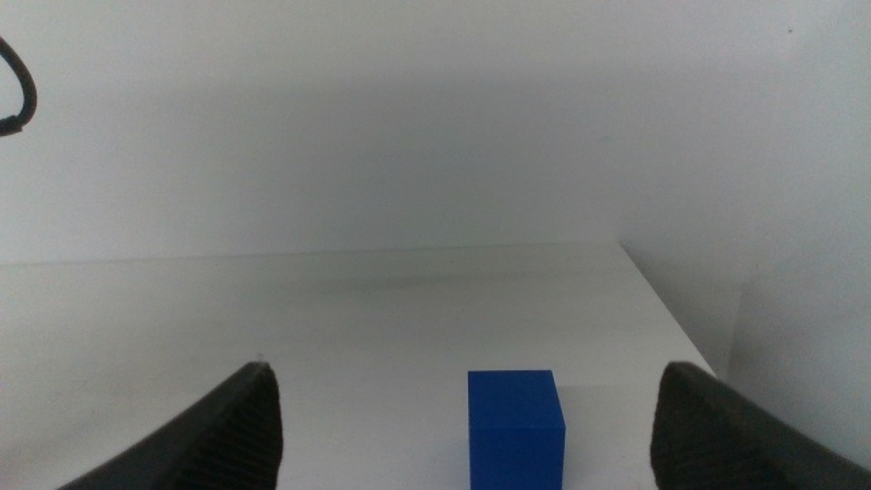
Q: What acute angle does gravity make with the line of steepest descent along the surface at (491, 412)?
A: roughly 89 deg
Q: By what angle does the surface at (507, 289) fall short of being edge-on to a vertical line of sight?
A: roughly 90 deg
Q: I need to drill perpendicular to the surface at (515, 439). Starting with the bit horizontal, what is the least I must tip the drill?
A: roughly 2 deg
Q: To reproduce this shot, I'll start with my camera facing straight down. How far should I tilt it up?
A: roughly 67 deg
